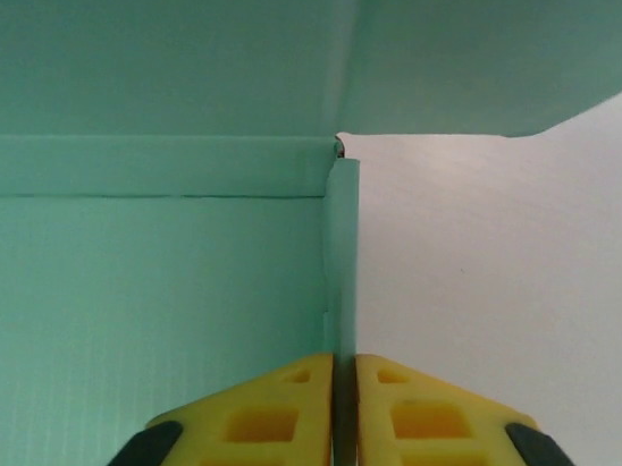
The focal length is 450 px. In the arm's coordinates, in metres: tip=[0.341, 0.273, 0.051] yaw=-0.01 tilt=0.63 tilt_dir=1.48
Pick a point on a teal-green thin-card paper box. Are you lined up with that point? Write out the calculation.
Teal-green thin-card paper box: at (119, 297)
Going straight down, the gripper lands at: (343, 350)
Error right in the image ≈ -0.061 m
Error up in the image ≈ 0.015 m
Image right, in the arm's axes = (cos(yaw), sin(yaw)) = (cos(-0.01), sin(-0.01)) = (1.000, -0.010)
Image up, in the arm's axes = (-sin(yaw), cos(yaw)) = (0.010, 1.000)
Move = error right · image right + error up · image up = -0.061 · (1.000, -0.010) + 0.015 · (0.010, 1.000) = (-0.061, 0.016) m
Target = tip + move = (0.341, 0.273) + (-0.061, 0.016) = (0.280, 0.289) m
Length of the move = √((-0.061)² + 0.016²) = 0.063 m
Lined up (within 0.02 m)? 0.063 ≥ 0.02, so no
